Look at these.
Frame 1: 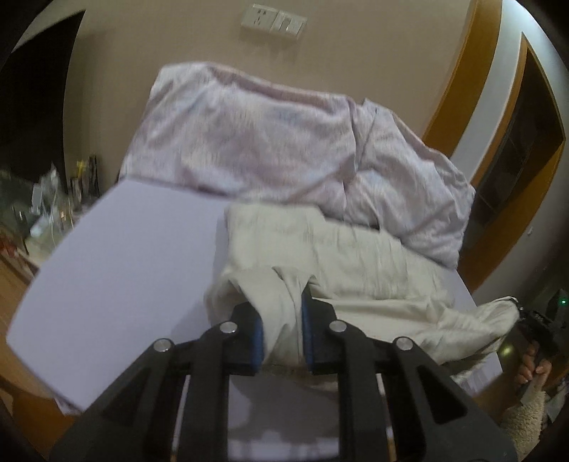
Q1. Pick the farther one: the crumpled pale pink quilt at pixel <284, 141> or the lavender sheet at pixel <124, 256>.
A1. the crumpled pale pink quilt

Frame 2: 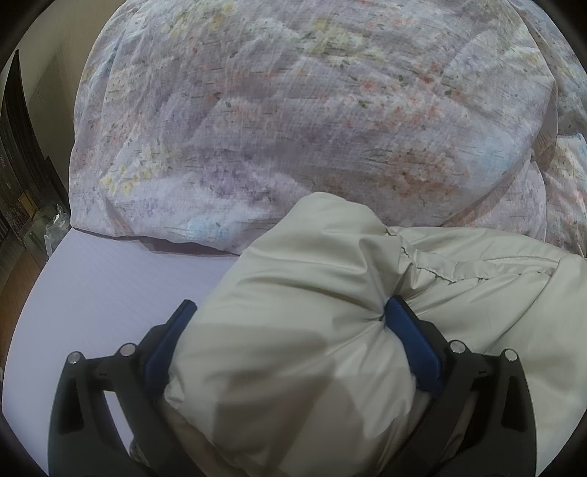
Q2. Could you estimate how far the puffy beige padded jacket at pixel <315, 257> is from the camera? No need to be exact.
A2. 100 mm

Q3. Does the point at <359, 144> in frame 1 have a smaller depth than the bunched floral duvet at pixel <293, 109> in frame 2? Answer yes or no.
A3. no

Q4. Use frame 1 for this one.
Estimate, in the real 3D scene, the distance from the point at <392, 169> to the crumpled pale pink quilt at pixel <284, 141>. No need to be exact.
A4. 323 mm

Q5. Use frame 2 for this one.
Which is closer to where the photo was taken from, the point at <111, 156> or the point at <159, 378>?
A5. the point at <159, 378>

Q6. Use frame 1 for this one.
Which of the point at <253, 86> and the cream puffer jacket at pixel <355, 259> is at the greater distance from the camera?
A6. the point at <253, 86>

